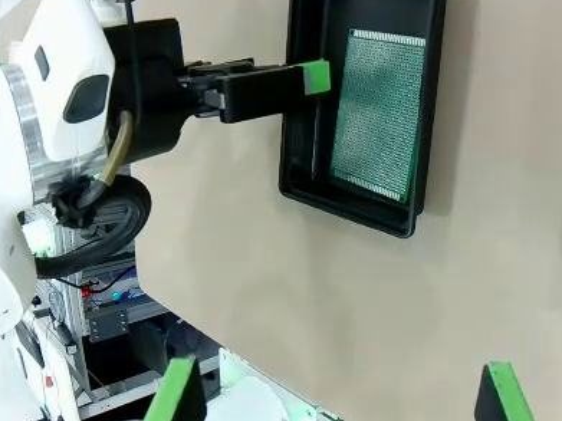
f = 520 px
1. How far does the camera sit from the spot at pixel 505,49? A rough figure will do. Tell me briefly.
Around 29cm.
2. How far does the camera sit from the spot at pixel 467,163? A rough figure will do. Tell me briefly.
Around 33cm.
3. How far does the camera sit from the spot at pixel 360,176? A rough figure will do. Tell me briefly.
Around 40cm.
